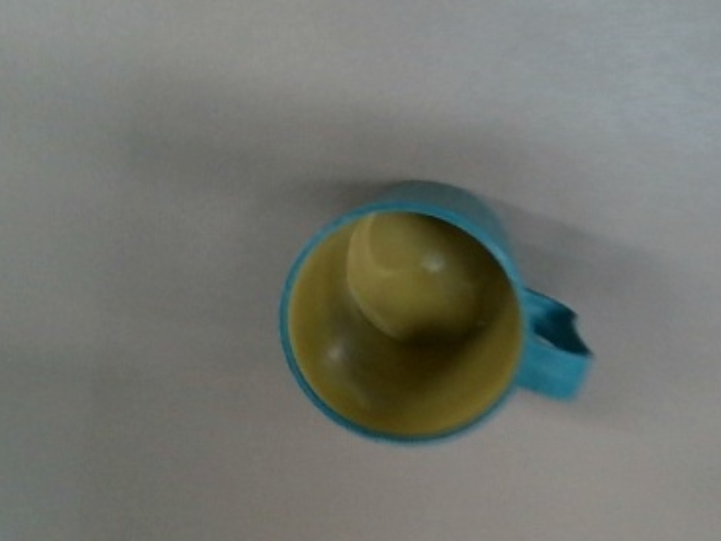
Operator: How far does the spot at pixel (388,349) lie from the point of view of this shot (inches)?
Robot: 12.9 in from the camera.
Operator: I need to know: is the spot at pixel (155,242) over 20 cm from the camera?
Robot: Yes
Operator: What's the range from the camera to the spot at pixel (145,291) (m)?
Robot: That's 0.359 m.
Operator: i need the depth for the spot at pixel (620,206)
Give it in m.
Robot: Somewhere near 0.310 m.
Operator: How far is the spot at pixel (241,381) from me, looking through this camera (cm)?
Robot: It's 36.0 cm away.
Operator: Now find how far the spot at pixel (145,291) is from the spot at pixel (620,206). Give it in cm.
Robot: ~21.5 cm
